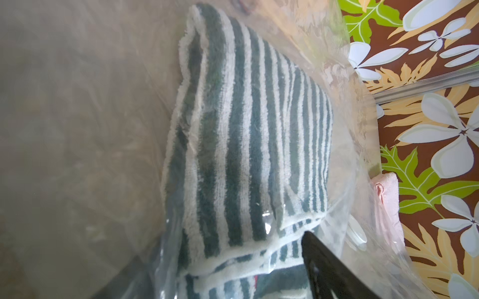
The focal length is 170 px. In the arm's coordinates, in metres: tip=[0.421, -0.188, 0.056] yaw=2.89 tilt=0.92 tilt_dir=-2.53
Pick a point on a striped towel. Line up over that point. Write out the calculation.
Striped towel: pixel (248, 145)
Going straight down, the gripper lands at: (203, 226)
Gap right in the image ≈ 0.004 m
Gap up in the image ≈ 0.052 m
Image right, in the arm's axes = (cos(yaw), sin(yaw)) = (cos(2.89), sin(2.89)) = (-0.969, 0.249)
Image up, in the arm's axes = (-sin(yaw), cos(yaw)) = (-0.249, -0.969)
Move = gap right × image right + gap up × image up = 0.004 × (-0.969, 0.249) + 0.052 × (-0.249, -0.969) = (-0.017, -0.049) m
Goal = tip + move = (0.421, -0.188) + (-0.017, -0.049) = (0.404, -0.237) m
Length of the move = √((-0.017)² + (-0.049)²) = 0.052 m
Lined up before the move (within 0.02 m)? 0.052 ≥ 0.02, so no
